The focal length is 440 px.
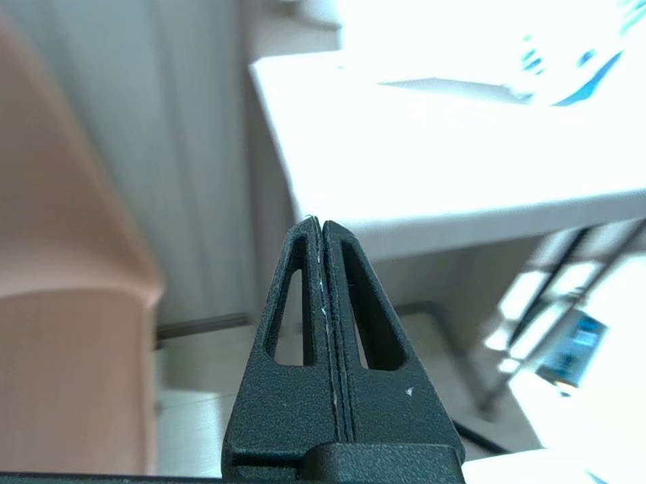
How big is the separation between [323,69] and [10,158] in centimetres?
41.7

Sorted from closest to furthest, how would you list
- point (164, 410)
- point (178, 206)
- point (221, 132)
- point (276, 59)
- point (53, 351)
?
point (276, 59) → point (53, 351) → point (221, 132) → point (178, 206) → point (164, 410)

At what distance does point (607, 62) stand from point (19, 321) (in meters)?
0.79

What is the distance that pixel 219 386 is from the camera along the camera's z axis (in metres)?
1.17

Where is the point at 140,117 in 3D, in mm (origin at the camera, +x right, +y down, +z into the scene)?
(-302, -206, 708)

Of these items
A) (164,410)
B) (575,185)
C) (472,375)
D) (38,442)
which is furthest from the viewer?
(472,375)

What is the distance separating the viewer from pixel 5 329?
0.59 meters

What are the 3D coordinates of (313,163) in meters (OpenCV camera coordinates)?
(-0.007, -0.057, 0.326)

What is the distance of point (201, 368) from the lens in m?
1.20

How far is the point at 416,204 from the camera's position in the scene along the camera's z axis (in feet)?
1.03

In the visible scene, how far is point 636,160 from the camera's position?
0.36 metres

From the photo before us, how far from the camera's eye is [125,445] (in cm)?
51.8

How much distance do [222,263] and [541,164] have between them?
83.5 cm

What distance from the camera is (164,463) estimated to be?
3.415ft

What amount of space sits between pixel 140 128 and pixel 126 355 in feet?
1.24

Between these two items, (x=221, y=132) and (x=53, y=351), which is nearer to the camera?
(x=53, y=351)

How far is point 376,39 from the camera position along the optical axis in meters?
0.37

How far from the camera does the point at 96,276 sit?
0.66m

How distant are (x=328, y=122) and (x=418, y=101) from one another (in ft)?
0.29

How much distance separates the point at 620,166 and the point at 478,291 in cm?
87.7

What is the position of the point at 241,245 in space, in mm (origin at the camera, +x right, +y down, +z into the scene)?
(-195, 11, 1035)

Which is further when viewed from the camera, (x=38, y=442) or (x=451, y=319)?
(x=451, y=319)

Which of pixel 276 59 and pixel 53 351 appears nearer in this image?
pixel 276 59
